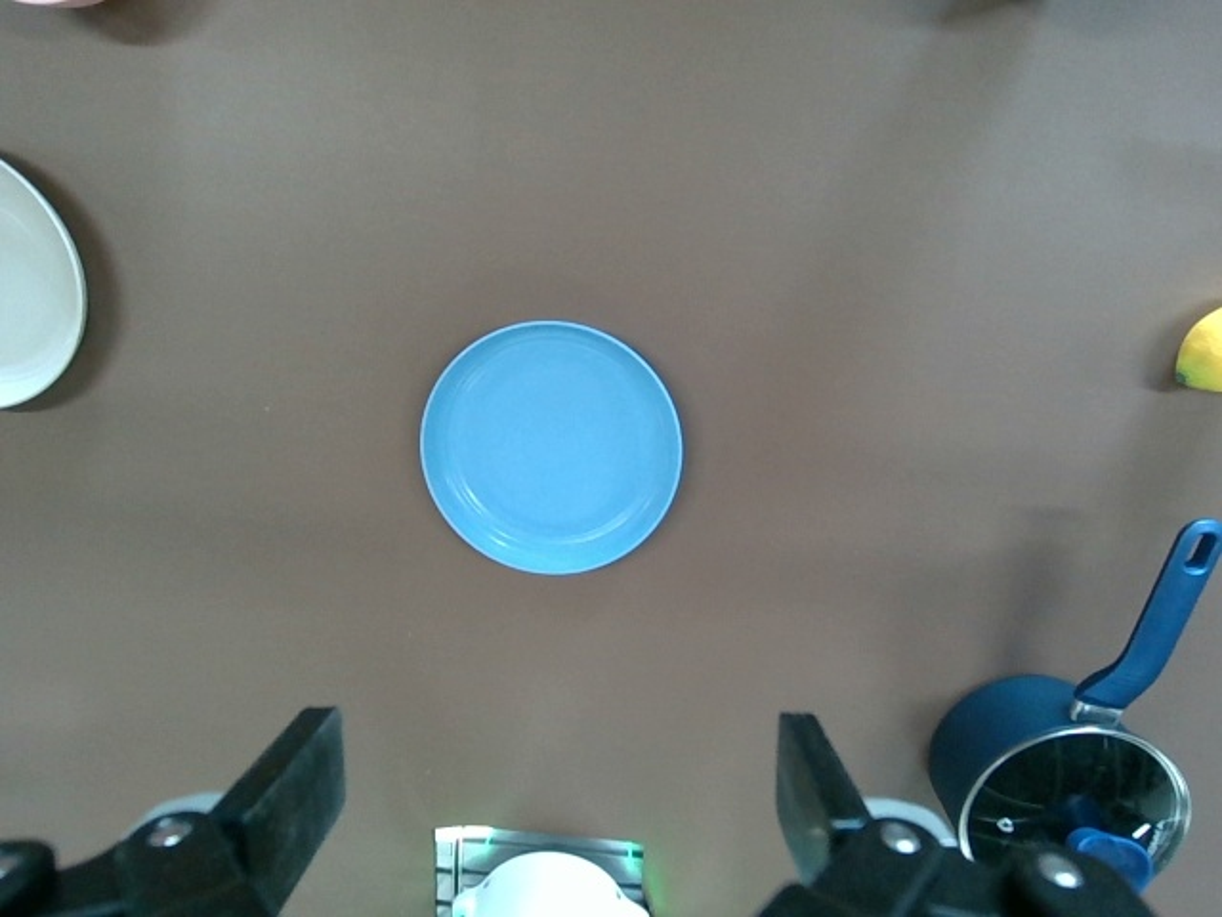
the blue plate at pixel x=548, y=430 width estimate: 20.0 centimeters
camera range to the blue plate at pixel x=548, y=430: 57.5 centimeters
